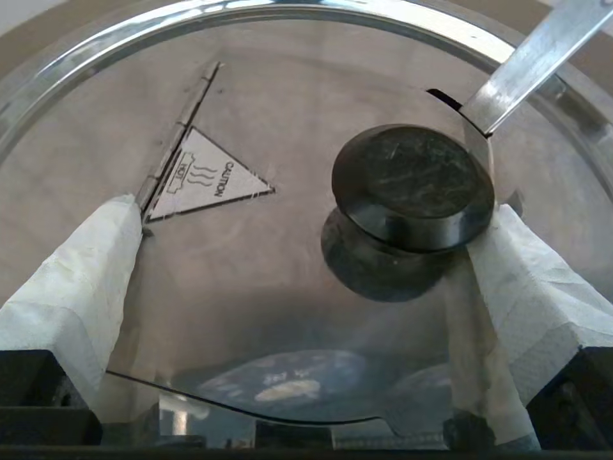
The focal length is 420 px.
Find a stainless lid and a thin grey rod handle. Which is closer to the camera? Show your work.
Stainless lid: at (268, 115), depth: about 16.8 cm
Thin grey rod handle: at (531, 60), depth: about 14.5 cm
Comparison: 14.5 < 16.8
Answer: thin grey rod handle
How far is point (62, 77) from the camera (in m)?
0.175
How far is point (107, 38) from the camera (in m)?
0.185
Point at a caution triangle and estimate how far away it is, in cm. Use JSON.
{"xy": [208, 176], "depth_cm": 15.3}
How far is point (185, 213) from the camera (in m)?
0.145
